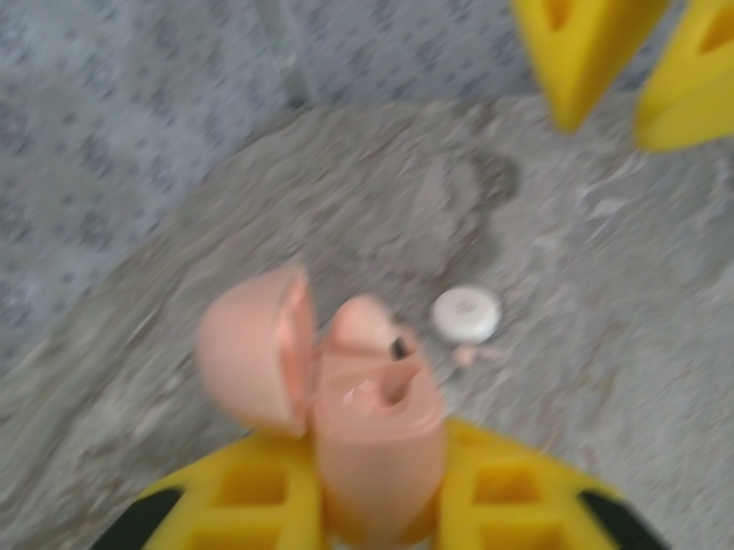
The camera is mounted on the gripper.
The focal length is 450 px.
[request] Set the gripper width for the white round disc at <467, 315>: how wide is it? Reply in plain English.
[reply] For the white round disc at <467, 315>, the width is 0.049 m.
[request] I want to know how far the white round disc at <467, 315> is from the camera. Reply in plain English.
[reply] From the viewpoint of this photo, the white round disc at <467, 315> is 0.323 m away.
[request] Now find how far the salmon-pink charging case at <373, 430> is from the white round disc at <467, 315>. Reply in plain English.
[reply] distance from the white round disc at <467, 315> to the salmon-pink charging case at <373, 430> is roughly 0.273 m
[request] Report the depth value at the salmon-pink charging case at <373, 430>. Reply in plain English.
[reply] The salmon-pink charging case at <373, 430> is at a depth of 0.059 m.
